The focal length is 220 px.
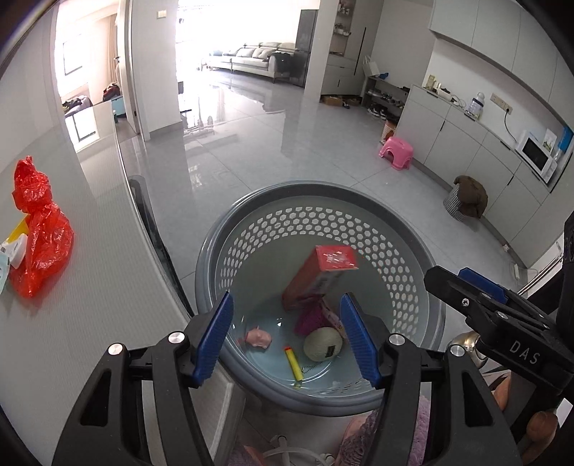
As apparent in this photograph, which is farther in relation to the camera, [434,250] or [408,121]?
[408,121]

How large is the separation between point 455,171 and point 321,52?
242.9 cm

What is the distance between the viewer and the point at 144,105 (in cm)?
144.9

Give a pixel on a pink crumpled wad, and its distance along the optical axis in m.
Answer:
(258, 338), 0.362 m

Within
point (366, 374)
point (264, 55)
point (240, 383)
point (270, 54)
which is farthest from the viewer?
point (264, 55)

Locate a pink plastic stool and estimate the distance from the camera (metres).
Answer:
(395, 152), 1.770 metres

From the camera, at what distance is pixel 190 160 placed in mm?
1506

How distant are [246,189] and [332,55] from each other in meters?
2.685

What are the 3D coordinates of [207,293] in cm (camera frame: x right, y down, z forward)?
(-6.3, 4.2, 16.3)

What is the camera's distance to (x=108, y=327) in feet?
0.379

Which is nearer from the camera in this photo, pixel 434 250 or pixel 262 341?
pixel 262 341

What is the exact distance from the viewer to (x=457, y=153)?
4.838 ft

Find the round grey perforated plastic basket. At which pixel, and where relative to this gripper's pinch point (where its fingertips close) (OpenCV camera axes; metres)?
(391, 229), offset (0.138, -0.048, 0.139)

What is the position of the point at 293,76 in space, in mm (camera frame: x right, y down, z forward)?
(111, -3110, 3350)

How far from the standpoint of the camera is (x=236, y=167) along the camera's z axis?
1.483 metres

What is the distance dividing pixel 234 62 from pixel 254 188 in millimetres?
4645

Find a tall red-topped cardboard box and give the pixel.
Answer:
(316, 276)

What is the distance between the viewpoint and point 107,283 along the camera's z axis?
136 millimetres

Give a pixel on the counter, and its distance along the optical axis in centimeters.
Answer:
(108,287), 13.4 centimeters

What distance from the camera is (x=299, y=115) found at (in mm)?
2326

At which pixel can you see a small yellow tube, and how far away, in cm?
[293, 363], 35.4 cm

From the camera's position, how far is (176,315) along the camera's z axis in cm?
13.5

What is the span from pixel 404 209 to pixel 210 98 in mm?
2952
